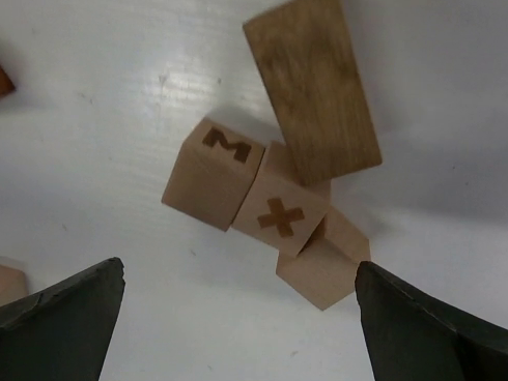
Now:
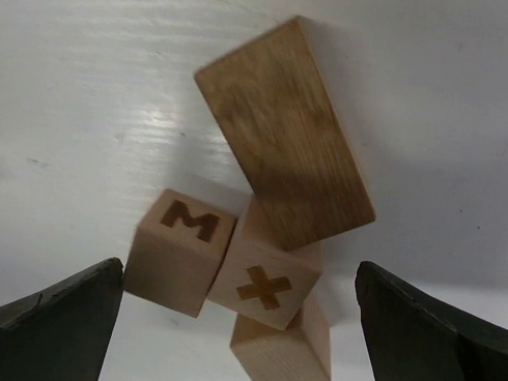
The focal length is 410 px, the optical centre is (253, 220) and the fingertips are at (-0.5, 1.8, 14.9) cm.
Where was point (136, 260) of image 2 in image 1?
[179, 175]
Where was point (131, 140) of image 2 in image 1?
[172, 82]
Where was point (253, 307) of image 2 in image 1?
[270, 234]
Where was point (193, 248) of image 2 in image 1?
[230, 166]
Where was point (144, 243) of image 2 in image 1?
[187, 159]
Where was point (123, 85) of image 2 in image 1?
[171, 32]
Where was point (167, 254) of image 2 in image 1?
[207, 170]
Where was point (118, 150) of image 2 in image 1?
[159, 91]
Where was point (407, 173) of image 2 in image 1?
[412, 128]
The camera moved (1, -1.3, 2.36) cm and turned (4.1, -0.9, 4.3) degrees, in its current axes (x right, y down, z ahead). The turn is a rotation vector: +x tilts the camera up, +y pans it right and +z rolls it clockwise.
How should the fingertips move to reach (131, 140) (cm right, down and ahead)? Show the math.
Match in image 1: (172, 82)
Lens distortion: small
Without the rotation = (172, 82) rotated by (-4.1, 0.9, -4.3) degrees = (171, 120)
Shift in x = 171 - 131 = 40 px
Pixels from centre = 171 - 253 = -82 px
Depth = (focal length * move right - pixels from centre * move ahead) / shift = (410 * 1 - (-82) * 2.36) / 40 = (410 - (-193.52)) / 40 = 603.52 / 40 = 15.1 cm
Right of the camera = (x - centre x) * depth / focal length = (131 - 253) * 15.1 / 410 = -4.5 cm
Down from the camera = (y - centre y) * depth / focal length = (140 - 220) * 15.1 / 410 = -2.9 cm
From the fingertips = (right, down, depth) - fingertips = (-4.5, -2.9, 15.1) - (-0.5, 1.8, 14.9) = (-4.0, -4.7, 0.2) cm
Between the fingers? no
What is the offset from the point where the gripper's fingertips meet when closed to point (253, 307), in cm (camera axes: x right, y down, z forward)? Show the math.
Match in image 1: (270, 234)
Lens distortion: small
Without the rotation = (270, 234) rotated by (-4.1, 0.9, -4.3) degrees = (279, 262)
Shift in y = 262 - 307 = -45 px
Pixels from centre = 262 - 220 = 42 px
Depth = (focal length * move down - pixels from centre * move ahead) / shift = (410 * (-1.3) - 42 * 2.36) / (-45) = (-533 - 99.12) / (-45) = -632.12 / (-45) = 14.0 cm
Right of the camera = (x - centre x) * depth / focal length = (253 - 253) * 14.0 / 410 = 0.0 cm
Down from the camera = (y - centre y) * depth / focal length = (307 - 220) * 14.0 / 410 = 3.0 cm
From the fingertips = (right, down, depth) - fingertips = (0.0, 3.0, 14.0) - (-0.5, 1.8, 14.9) = (0.5, 1.2, -0.9) cm
Between the fingers? yes
